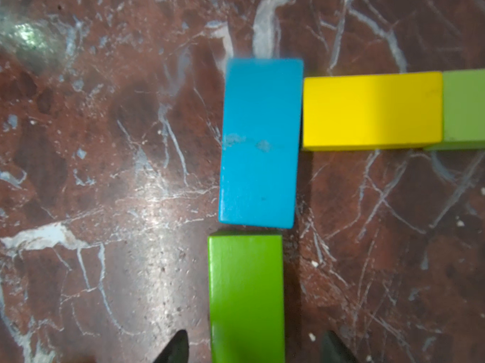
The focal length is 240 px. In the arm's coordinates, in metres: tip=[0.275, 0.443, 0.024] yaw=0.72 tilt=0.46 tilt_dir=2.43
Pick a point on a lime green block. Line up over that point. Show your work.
Lime green block: at (246, 257)
Going straight down, the gripper lands at: (255, 339)
Gap right in the image ≈ -0.004 m
Gap up in the image ≈ 0.030 m
Image right, in the arm's axes = (cos(yaw), sin(yaw)) = (cos(0.72), sin(0.72)) = (0.752, 0.659)
Image up, in the arm's axes = (-sin(yaw), cos(yaw)) = (-0.659, 0.752)
Move = gap right × image right + gap up × image up = -0.004 × (0.752, 0.659) + 0.030 × (-0.659, 0.752) = (-0.023, 0.020) m
New position = tip + move = (0.275, 0.443) + (-0.023, 0.020) = (0.252, 0.463) m
Distance to move = √((-0.023)² + 0.020²) = 0.030 m
Lined up before the move (within 0.02 m)? 0.030 ≥ 0.02, so no
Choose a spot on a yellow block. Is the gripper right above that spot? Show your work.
Yellow block: at (367, 112)
Going straight down, the gripper lands at: (255, 339)
Gap right in the image ≈ 0.041 m
Gap up in the image ≈ 0.082 m
Image right, in the arm's axes = (cos(yaw), sin(yaw)) = (cos(0.72), sin(0.72)) = (0.752, 0.659)
Image up, in the arm's axes = (-sin(yaw), cos(yaw)) = (-0.659, 0.752)
Move = gap right × image right + gap up × image up = 0.041 × (0.752, 0.659) + 0.082 × (-0.659, 0.752) = (-0.023, 0.089) m
New position = tip + move = (0.275, 0.443) + (-0.023, 0.089) = (0.252, 0.532) m
Distance to move = √((-0.023)² + 0.089²) = 0.092 m
Lined up (within 0.02 m)? 0.092 ≥ 0.02, so no
